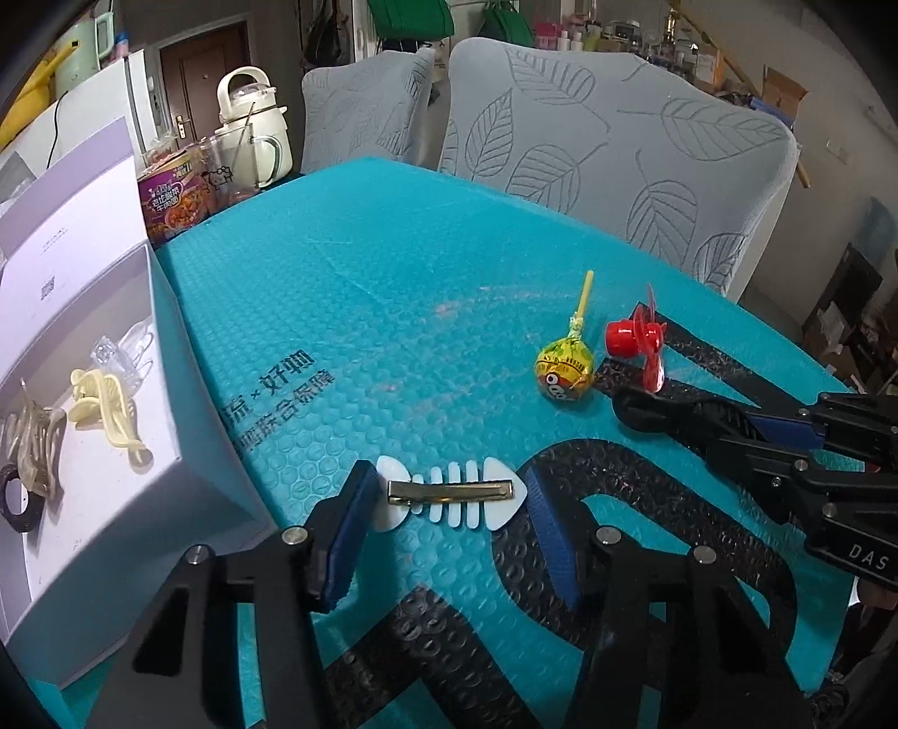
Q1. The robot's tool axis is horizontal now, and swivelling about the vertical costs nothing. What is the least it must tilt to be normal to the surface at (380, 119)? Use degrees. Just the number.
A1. 21

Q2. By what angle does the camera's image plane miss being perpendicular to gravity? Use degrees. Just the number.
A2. 40

